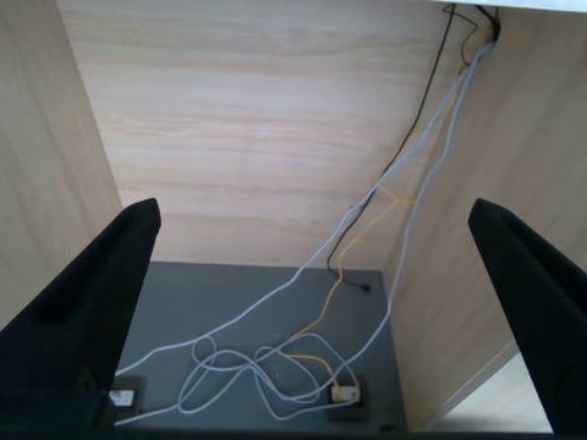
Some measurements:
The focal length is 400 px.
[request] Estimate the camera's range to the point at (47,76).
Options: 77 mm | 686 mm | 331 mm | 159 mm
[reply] 686 mm
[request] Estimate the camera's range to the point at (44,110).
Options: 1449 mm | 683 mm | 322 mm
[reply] 683 mm
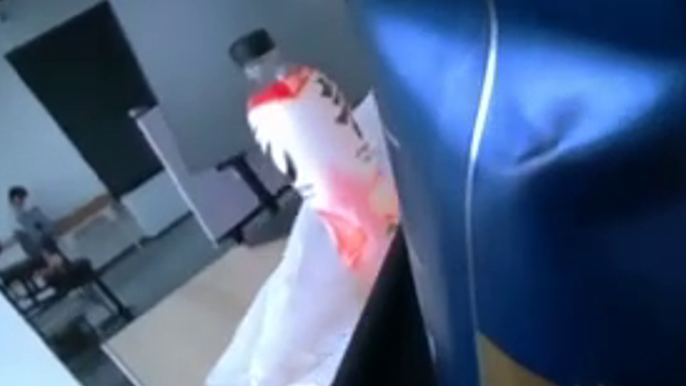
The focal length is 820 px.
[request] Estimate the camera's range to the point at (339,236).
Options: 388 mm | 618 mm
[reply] 618 mm
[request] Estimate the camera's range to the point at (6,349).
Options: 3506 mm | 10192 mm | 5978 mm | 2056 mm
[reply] 3506 mm
